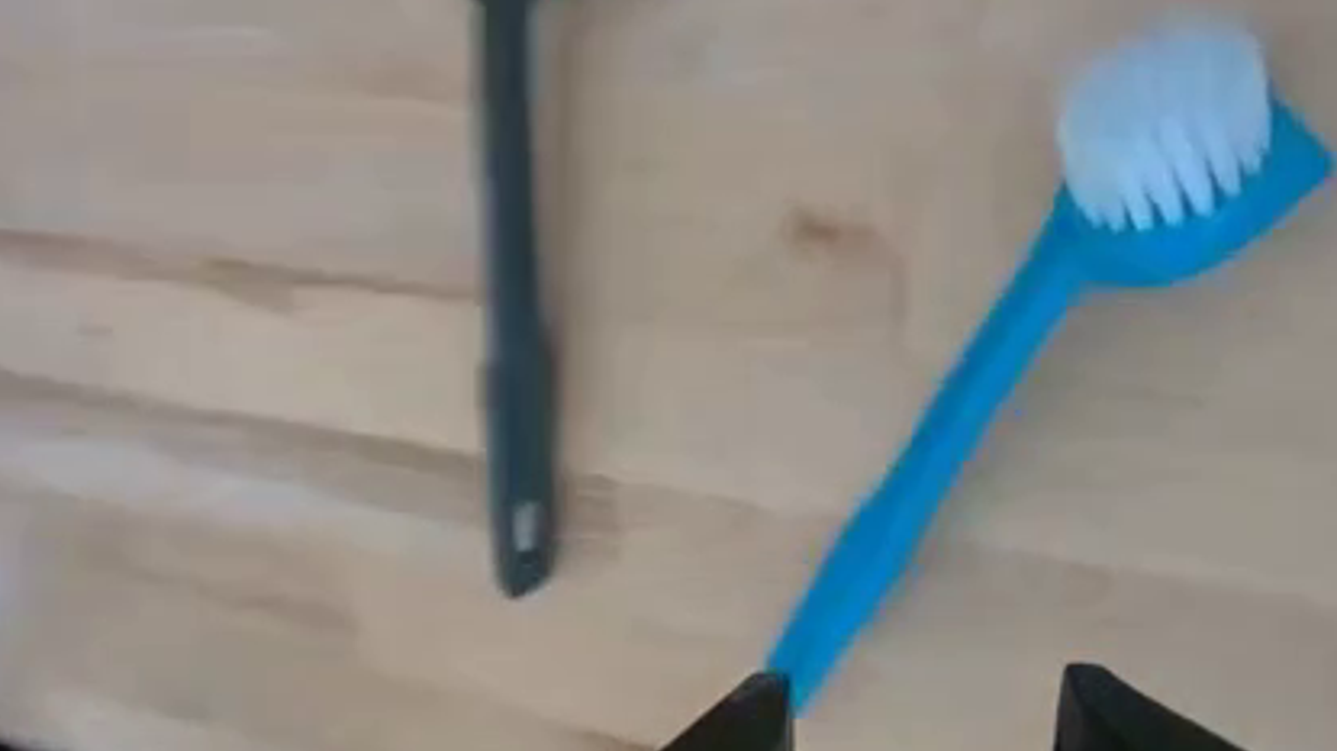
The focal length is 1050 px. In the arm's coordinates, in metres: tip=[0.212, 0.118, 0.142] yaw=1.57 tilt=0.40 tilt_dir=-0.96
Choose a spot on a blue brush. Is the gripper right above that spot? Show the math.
Blue brush: pixel (1190, 159)
Where the gripper would land: (1070, 303)
Error right in the image ≈ 0.018 m
Error up in the image ≈ 0.033 m
Image right, in the arm's axes = (cos(yaw), sin(yaw)) = (cos(1.57), sin(1.57)) = (0.001, 1.000)
Image up, in the arm's axes = (-sin(yaw), cos(yaw)) = (-1.000, 0.001)
Move = error right × image right + error up × image up = 0.018 × (0.001, 1.000) + 0.033 × (-1.000, 0.001) = (-0.033, 0.018) m
New position = tip + move = (0.212, 0.118) + (-0.033, 0.018) = (0.179, 0.136) m
Distance to move = √((-0.033)² + 0.018²) = 0.038 m
Lined up (within 0.02 m)? 0.038 ≥ 0.02, so no
